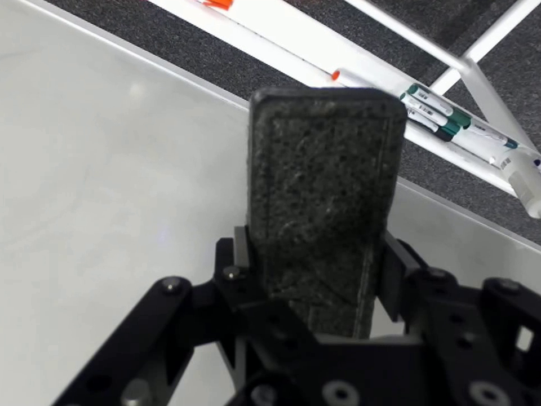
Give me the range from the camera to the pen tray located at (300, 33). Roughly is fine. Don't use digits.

Sixty-four centimetres

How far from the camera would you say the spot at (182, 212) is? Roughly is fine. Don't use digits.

Thirty-four centimetres

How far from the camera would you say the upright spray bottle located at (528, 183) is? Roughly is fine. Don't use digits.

Seventy-seven centimetres

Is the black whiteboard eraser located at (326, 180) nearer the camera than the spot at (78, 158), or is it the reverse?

The black whiteboard eraser located at (326, 180)

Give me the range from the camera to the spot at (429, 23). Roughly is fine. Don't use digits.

One hundred forty-one centimetres

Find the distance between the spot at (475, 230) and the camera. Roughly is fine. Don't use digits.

Sixty-two centimetres

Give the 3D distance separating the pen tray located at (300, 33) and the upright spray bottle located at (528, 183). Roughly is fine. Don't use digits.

Fifty-one centimetres

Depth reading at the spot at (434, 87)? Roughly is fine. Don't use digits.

One hundred forty-nine centimetres

